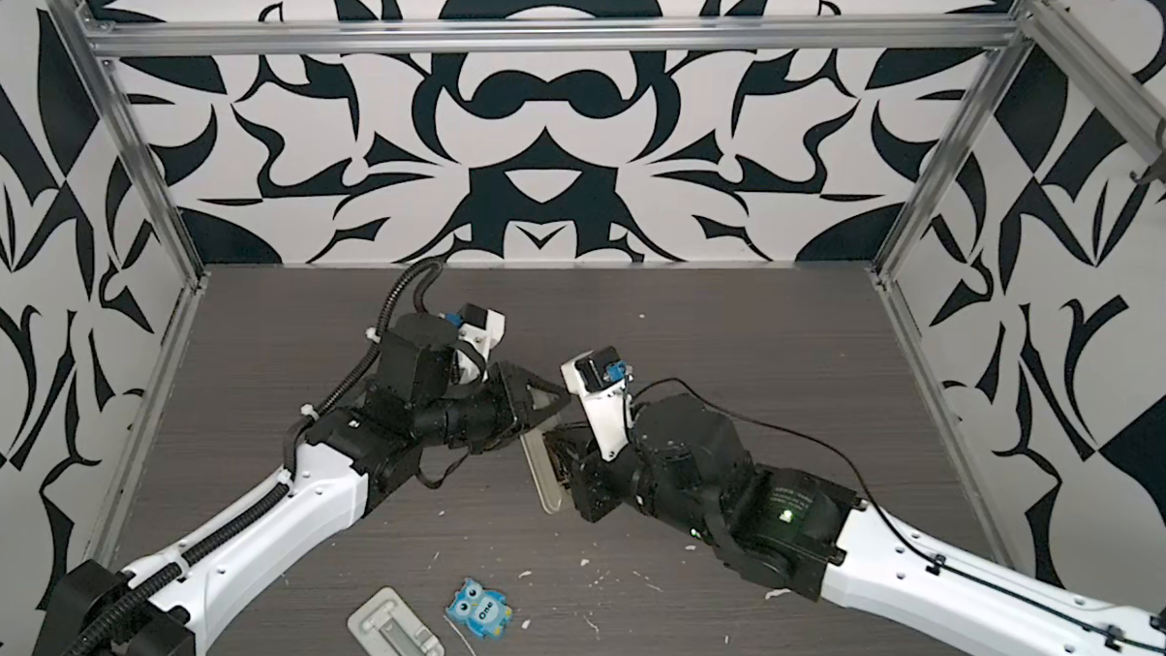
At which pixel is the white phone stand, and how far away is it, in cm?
(406, 650), 82.1 cm
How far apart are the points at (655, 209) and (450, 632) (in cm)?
71.6
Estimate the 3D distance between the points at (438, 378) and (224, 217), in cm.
72.8
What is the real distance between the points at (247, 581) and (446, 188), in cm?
77.9
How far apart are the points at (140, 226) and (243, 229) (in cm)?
15.3
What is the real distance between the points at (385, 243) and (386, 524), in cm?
49.7
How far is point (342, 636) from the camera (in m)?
0.851
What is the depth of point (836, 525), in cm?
51.3
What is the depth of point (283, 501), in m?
0.524
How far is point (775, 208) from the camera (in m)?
1.192
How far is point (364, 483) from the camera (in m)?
0.574
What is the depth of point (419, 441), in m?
0.630
